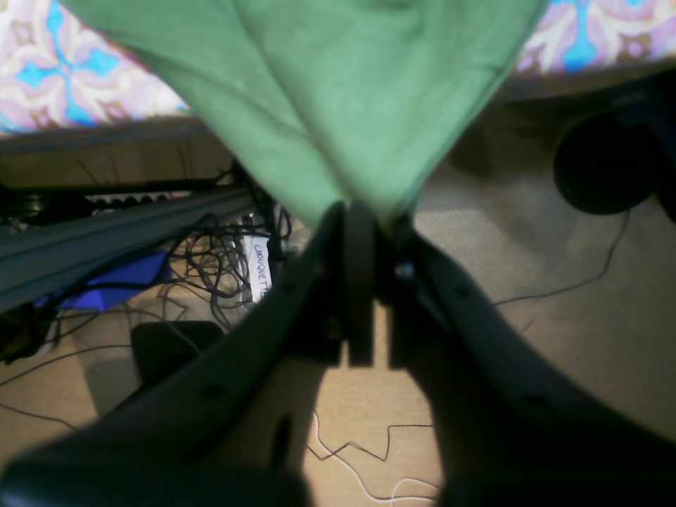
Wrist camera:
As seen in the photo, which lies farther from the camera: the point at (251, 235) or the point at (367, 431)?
Depth comparison of the point at (251, 235) and the point at (367, 431): the farther is the point at (367, 431).
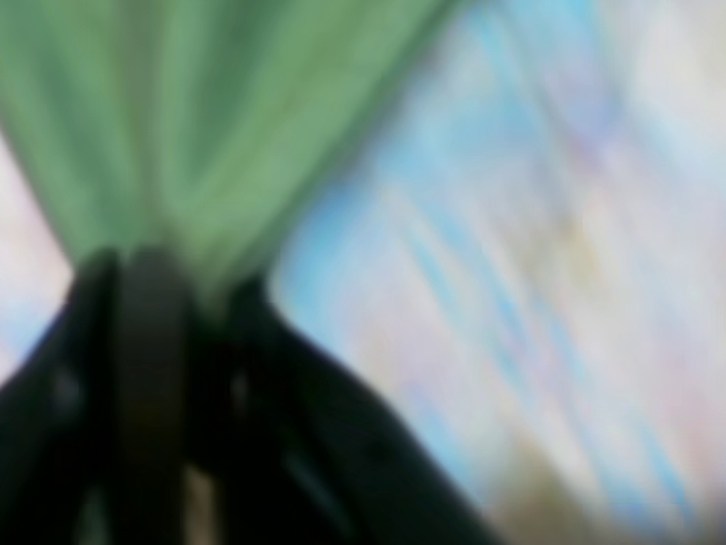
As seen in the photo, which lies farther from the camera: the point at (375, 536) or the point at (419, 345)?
Depth comparison of the point at (375, 536) and the point at (419, 345): the farther is the point at (419, 345).
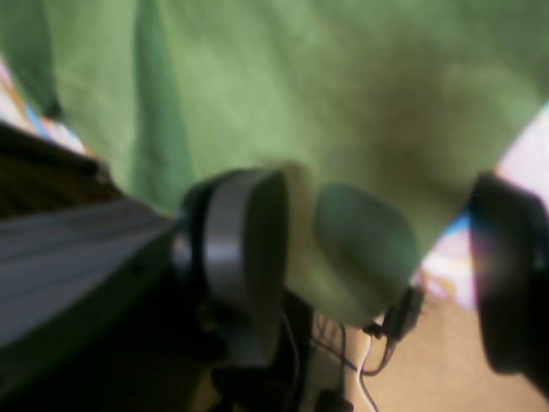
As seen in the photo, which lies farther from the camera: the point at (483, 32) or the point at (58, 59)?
Depth comparison of the point at (483, 32) and the point at (58, 59): the farther is the point at (58, 59).
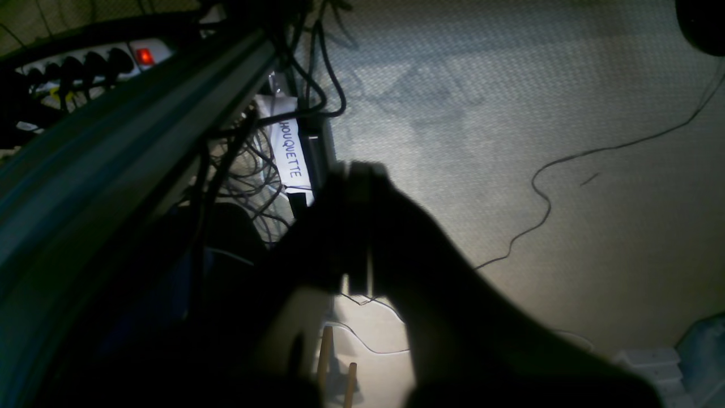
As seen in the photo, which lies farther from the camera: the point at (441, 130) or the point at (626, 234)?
Depth comparison of the point at (441, 130) and the point at (626, 234): the farther is the point at (626, 234).
